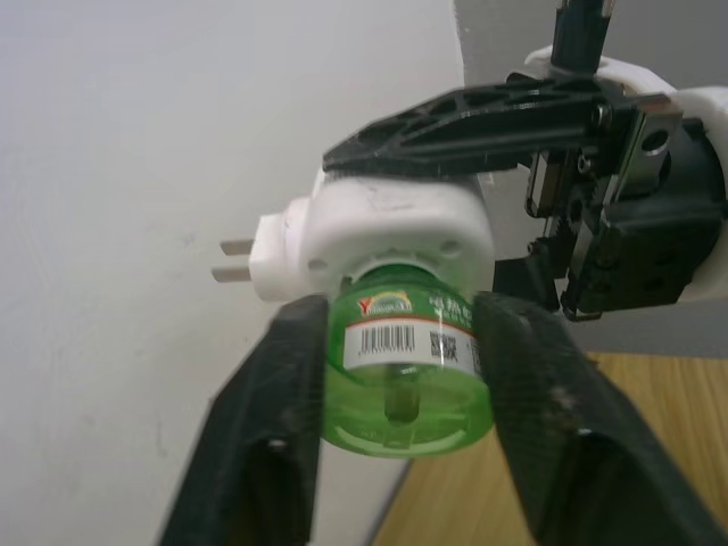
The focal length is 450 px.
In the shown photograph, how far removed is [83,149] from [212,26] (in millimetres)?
113

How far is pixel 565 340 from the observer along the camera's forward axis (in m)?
0.07

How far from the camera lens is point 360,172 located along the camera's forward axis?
0.357ft

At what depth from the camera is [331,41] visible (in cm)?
36.1

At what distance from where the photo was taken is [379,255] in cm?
10.5

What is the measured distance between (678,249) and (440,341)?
0.07 metres

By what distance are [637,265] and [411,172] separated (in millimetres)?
64

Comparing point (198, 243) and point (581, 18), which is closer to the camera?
point (581, 18)

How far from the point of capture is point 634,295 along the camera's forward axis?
0.405 ft

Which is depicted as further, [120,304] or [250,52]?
[250,52]

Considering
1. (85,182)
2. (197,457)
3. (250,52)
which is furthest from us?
(250,52)

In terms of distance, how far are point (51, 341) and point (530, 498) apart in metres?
0.17

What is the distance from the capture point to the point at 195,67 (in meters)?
0.24

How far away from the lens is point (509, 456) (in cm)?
7.7

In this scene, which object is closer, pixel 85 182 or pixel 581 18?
pixel 581 18

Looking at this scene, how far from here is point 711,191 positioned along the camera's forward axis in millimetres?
109

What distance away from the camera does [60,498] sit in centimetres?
16.6

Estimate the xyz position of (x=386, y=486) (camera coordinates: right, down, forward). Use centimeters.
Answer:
(1.8, 18.2, 37.6)

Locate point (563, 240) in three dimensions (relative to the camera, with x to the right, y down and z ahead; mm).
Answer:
(62, -9, 139)

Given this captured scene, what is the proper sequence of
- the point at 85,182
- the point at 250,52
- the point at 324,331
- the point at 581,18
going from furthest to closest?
the point at 250,52, the point at 85,182, the point at 581,18, the point at 324,331

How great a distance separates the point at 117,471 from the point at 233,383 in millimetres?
157

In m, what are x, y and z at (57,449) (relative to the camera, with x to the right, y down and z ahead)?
(-0.115, 0.067, 0.166)

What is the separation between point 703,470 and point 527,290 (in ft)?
0.95
